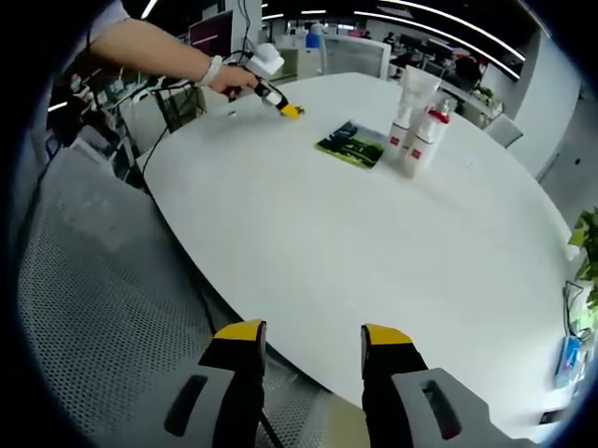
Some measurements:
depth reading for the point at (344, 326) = 186mm
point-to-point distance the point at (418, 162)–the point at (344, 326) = 270mm
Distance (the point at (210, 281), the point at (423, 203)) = 326mm
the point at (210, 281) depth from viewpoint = 206mm
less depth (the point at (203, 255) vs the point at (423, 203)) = the point at (203, 255)
